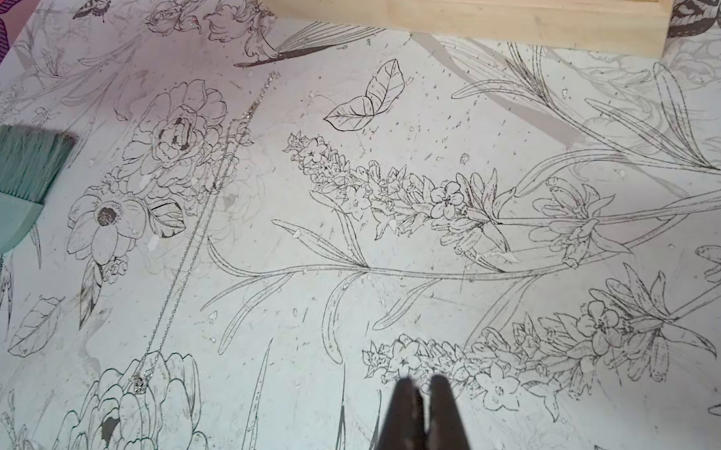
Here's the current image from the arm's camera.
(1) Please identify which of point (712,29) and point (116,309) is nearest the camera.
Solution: Point (712,29).
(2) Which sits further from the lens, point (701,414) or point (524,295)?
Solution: I'd go with point (524,295).
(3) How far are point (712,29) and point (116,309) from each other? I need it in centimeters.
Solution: Around 43 centimetres, point to point.
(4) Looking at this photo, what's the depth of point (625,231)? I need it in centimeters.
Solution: 21 centimetres.
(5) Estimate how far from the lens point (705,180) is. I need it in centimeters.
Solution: Point (705,180) sits about 20 centimetres away.
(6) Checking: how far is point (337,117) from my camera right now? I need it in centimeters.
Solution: Depth: 32 centimetres.
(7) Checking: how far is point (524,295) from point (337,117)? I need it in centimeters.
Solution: Close to 17 centimetres.
